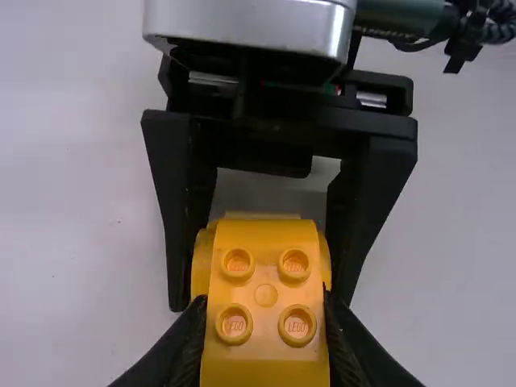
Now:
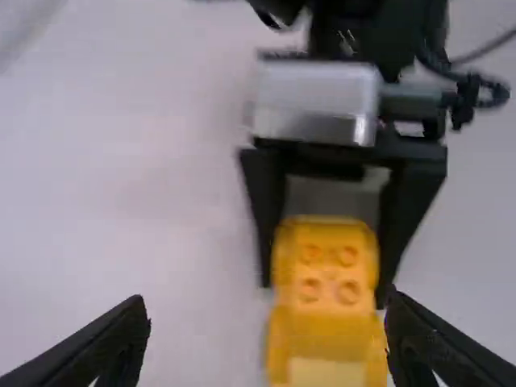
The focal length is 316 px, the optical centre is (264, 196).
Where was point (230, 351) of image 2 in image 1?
out of view
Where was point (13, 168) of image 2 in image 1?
out of view
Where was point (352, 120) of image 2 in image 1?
moved
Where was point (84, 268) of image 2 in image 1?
out of view
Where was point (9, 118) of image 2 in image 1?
out of view
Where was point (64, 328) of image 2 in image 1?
out of view
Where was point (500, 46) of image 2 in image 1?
[427, 48]
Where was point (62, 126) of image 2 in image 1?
out of view
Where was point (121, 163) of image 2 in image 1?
out of view
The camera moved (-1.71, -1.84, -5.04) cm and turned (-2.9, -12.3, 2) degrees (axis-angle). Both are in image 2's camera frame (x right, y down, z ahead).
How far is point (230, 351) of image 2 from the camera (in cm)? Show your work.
Match in image 1: out of view, so can't triangulate
Depth by eye ≈ 18.6 cm
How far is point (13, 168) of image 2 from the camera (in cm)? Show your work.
Match in image 1: out of view, so can't triangulate
Depth by eye ≈ 30.2 cm
